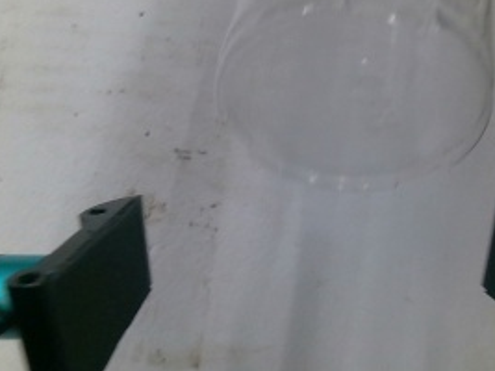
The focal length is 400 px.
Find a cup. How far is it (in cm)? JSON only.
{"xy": [355, 91], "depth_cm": 21.3}
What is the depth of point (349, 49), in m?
0.218
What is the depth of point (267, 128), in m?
0.206
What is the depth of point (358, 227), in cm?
19.9
